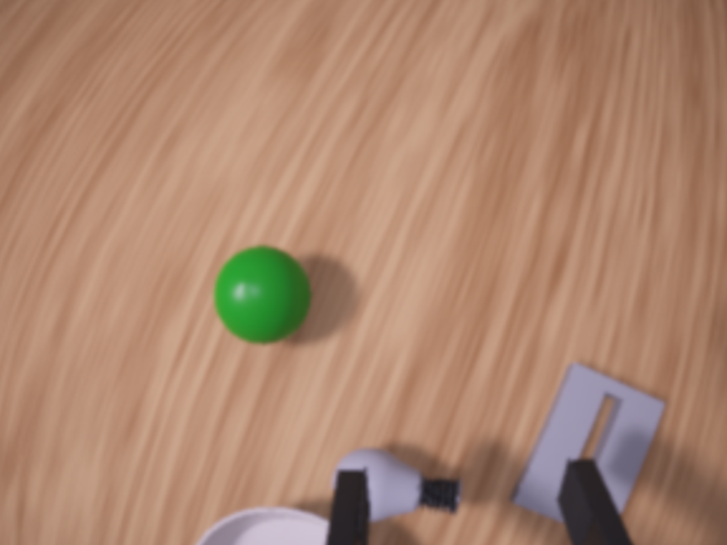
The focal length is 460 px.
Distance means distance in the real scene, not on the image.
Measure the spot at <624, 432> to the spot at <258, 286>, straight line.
About 16.5 cm

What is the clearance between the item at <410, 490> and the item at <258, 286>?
About 5.4 cm

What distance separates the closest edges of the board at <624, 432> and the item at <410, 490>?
About 2.3 cm

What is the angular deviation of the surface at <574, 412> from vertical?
About 89 degrees

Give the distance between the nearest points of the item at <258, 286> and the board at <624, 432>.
About 11.2 cm

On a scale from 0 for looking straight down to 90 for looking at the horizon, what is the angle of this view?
About 19 degrees

